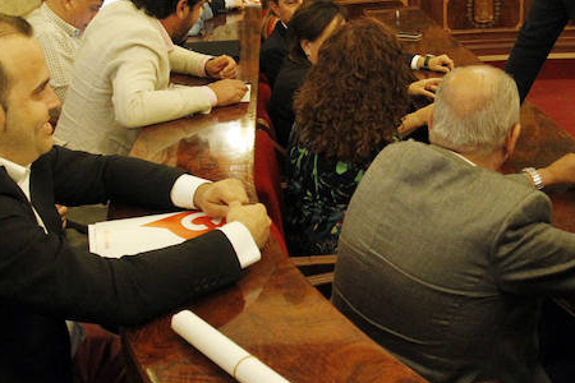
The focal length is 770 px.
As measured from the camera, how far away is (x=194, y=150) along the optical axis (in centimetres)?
228

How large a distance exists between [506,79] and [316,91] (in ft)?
2.54

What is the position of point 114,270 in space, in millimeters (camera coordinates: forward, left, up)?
(1411, 300, -137)

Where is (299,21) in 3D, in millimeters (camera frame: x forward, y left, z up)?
(3056, -51, 674)

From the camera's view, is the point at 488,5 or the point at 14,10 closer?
the point at 14,10

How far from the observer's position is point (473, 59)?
3.58 m

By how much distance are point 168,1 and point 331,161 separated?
3.15 ft

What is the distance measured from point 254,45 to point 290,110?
83cm

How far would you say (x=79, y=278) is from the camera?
54.6 inches

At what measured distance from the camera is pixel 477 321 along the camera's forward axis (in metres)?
1.51

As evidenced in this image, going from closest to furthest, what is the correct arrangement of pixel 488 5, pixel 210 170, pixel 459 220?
pixel 459 220
pixel 210 170
pixel 488 5

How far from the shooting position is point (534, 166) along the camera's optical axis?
2.25 meters

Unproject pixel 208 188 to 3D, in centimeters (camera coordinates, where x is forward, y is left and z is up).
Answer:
(182, 18, 1)

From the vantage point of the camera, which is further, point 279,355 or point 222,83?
point 222,83

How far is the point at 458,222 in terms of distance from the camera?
1.47m

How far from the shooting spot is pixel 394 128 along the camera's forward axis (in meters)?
2.29

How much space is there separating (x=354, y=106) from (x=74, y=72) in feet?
3.54

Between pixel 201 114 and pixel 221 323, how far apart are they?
1.38 meters

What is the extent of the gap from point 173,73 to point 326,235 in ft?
4.09

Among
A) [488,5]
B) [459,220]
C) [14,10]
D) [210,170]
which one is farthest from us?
[488,5]

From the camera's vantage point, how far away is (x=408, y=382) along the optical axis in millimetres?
1168

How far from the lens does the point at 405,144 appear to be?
5.48 ft

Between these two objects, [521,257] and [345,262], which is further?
[345,262]
